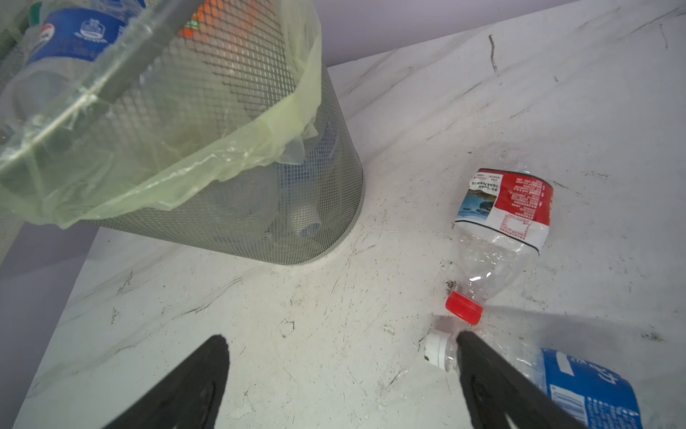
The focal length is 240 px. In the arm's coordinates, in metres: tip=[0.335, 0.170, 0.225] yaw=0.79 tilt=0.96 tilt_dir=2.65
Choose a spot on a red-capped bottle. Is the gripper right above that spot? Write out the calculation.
Red-capped bottle: at (501, 222)
Going straight down, the gripper lands at: (408, 336)
Gap right in the image ≈ 0.107 m
Gap up in the image ≈ 0.097 m
Image right, in the arm's axes = (cos(yaw), sin(yaw)) = (cos(0.79), sin(0.79)) = (0.704, 0.710)
Image up, in the arm's axes = (-sin(yaw), cos(yaw)) = (-0.710, 0.704)
Move = gap right × image right + gap up × image up = 0.107 × (0.704, 0.710) + 0.097 × (-0.710, 0.704) = (0.006, 0.144) m
Goal = tip + move = (0.335, 0.170) + (0.006, 0.144) = (0.341, 0.314) m
Distance to move = √(0.006² + 0.144²) = 0.144 m
Lined up (within 0.02 m)? 0.144 ≥ 0.02, so no
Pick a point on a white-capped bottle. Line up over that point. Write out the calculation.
White-capped bottle: at (579, 386)
Going straight down, the gripper lands at: (408, 336)
Gap right in the image ≈ 0.124 m
Gap up in the image ≈ -0.027 m
Image right, in the arm's axes = (cos(yaw), sin(yaw)) = (cos(0.79), sin(0.79)) = (0.704, 0.710)
Image up, in the arm's axes = (-sin(yaw), cos(yaw)) = (-0.710, 0.704)
Move = gap right × image right + gap up × image up = 0.124 × (0.704, 0.710) + (-0.027) × (-0.710, 0.704) = (0.106, 0.069) m
Goal = tip + move = (0.335, 0.170) + (0.106, 0.069) = (0.441, 0.239) m
Distance to move = √(0.106² + 0.069²) = 0.126 m
Lined up before the move (within 0.02 m)? 0.126 ≥ 0.02, so no
